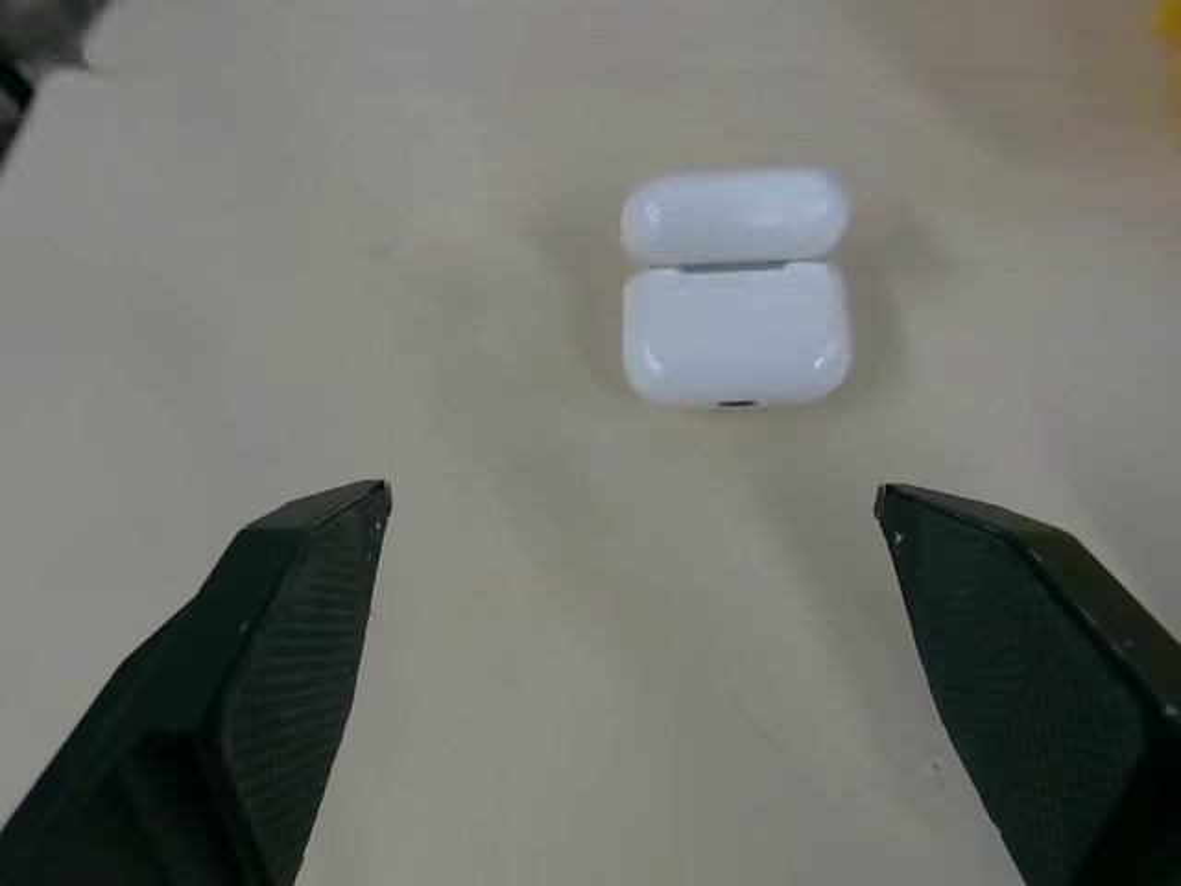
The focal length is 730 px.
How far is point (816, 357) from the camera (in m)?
0.163
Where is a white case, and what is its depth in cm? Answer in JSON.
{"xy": [731, 340], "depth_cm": 16.6}
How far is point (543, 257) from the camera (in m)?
0.205
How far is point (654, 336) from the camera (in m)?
0.169
